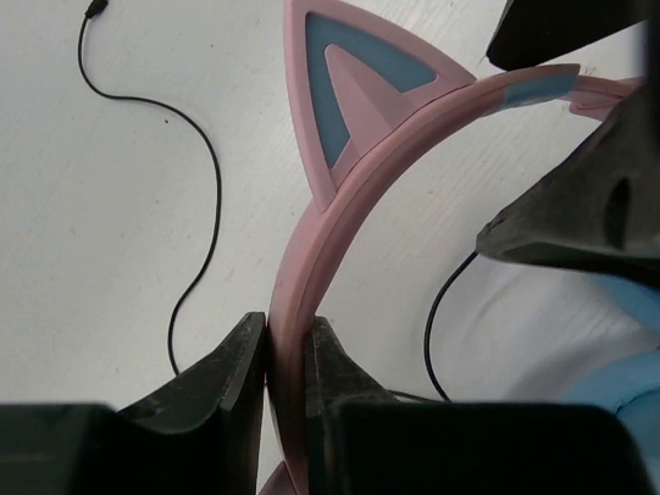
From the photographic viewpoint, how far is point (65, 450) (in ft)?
0.108

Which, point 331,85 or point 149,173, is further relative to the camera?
point 149,173

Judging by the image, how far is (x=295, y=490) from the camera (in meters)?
0.126

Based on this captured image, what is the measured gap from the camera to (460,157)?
0.270 m

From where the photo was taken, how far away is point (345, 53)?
120mm

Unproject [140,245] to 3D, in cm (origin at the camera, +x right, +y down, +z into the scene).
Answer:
(-14.1, -0.1, 35.0)

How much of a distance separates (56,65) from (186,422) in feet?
1.398

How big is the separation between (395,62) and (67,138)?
0.350 m

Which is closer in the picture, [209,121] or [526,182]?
[526,182]

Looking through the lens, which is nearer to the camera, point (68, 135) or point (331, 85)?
point (331, 85)

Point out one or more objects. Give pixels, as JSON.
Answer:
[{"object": "thin black cable", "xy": [218, 195]}]

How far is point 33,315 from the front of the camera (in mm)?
390

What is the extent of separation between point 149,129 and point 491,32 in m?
0.238

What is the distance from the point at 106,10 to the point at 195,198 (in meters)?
0.176

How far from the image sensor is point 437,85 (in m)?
0.126

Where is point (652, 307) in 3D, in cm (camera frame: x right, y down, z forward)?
(13.7, 2.6, 20.8)

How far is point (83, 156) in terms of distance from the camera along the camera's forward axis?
375 millimetres

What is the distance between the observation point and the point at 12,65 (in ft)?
1.349
